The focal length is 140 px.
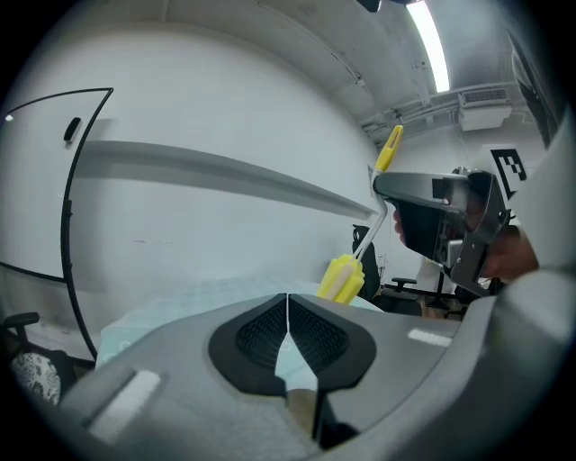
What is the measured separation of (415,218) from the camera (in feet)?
0.44

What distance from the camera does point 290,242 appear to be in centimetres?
122.2

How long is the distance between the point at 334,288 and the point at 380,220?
0.10 m

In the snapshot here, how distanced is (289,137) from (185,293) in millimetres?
1342

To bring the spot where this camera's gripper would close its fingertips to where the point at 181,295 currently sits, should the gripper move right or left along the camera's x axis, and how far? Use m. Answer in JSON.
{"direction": "left", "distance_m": 0.535}

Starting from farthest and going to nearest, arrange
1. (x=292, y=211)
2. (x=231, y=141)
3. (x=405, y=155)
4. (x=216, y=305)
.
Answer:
1. (x=405, y=155)
2. (x=292, y=211)
3. (x=231, y=141)
4. (x=216, y=305)

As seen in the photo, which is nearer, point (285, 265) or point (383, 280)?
point (285, 265)

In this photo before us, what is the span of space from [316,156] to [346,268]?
136.2cm

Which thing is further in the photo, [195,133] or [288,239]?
[288,239]

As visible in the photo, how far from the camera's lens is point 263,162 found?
905mm

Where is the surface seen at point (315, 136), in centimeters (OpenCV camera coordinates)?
(27.8, -97.4, 127.5)

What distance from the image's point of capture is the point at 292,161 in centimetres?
107.3

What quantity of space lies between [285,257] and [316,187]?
72.3 centimetres

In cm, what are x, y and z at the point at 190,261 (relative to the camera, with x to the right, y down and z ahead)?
(-62.5, 21.4, 73.6)

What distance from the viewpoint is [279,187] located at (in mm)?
1181

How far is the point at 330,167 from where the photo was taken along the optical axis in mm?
1400

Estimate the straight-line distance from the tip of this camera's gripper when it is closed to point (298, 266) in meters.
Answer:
1.21

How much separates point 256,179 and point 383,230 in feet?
8.93

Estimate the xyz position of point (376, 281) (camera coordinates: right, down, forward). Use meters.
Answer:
(0.897, 0.552, 1.206)

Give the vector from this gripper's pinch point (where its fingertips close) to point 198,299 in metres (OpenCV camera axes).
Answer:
(-0.432, 0.281, 0.413)

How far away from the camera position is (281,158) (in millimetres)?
1004

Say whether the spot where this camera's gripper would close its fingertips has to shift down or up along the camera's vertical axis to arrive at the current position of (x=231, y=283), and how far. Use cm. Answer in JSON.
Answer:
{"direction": "down", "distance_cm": 29.5}

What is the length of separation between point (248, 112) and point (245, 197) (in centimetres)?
66.1

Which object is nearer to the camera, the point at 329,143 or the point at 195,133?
the point at 195,133

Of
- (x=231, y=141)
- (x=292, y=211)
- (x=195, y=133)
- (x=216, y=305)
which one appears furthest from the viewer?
(x=292, y=211)

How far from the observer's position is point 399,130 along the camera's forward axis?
133mm

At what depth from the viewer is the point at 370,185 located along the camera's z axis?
212.6cm
